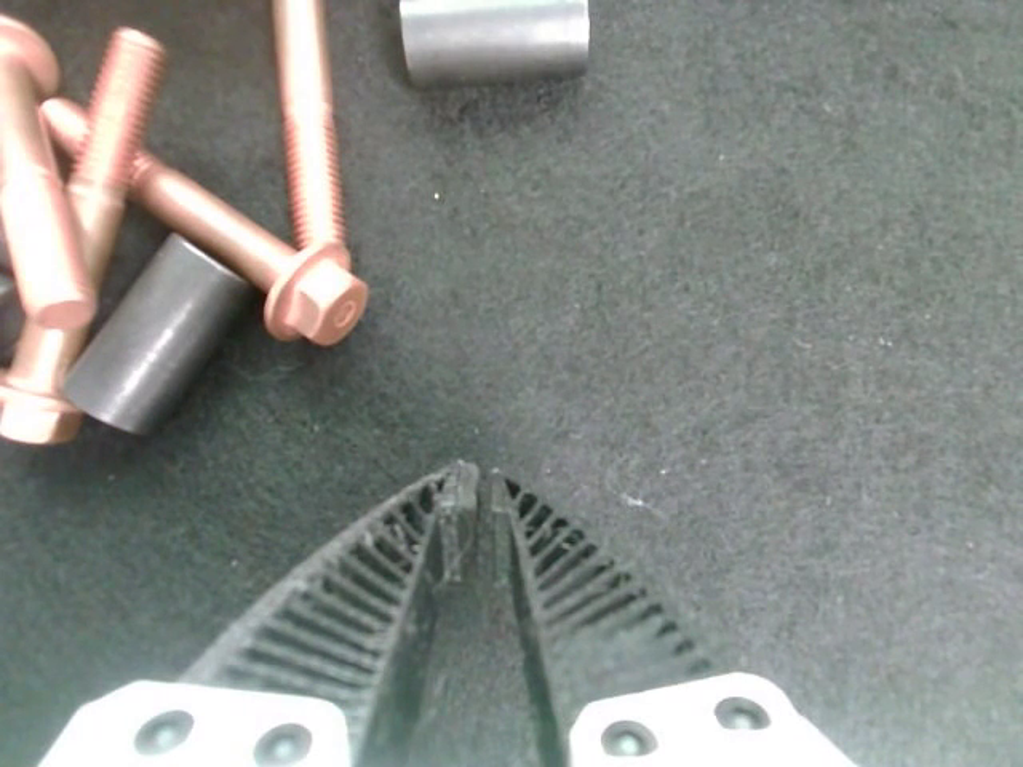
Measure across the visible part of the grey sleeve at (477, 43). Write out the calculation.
True size ≈ 4.2 cm
Edges: (402, 43), (589, 43)
Size in the image = 589 - 402 = 187 px
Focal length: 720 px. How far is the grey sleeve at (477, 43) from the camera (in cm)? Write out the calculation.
Distance = focal length × true size / size in the image = 720 × 4.2 / 187 = 16.2 cm
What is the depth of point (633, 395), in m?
0.168
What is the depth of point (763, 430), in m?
0.166
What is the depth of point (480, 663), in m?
0.148
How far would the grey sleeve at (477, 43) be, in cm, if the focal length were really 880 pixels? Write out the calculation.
Distance = focal length × true size / size in the image = 880 × 4.2 / 187 = 19.8 cm
